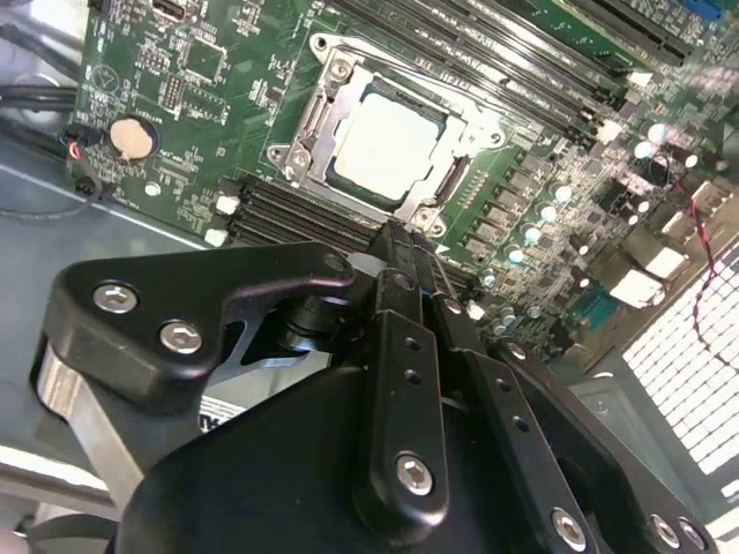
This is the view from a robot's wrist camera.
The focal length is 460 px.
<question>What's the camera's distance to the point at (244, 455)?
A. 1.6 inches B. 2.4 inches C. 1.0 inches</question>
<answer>B</answer>
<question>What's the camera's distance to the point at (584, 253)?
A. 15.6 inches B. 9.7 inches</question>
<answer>B</answer>
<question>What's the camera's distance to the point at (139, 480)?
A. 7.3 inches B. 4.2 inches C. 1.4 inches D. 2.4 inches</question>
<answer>D</answer>
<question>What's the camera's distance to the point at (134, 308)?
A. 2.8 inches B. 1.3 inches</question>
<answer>A</answer>
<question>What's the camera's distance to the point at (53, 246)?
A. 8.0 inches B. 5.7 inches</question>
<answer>A</answer>
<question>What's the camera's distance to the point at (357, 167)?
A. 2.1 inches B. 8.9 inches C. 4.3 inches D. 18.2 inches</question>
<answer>B</answer>
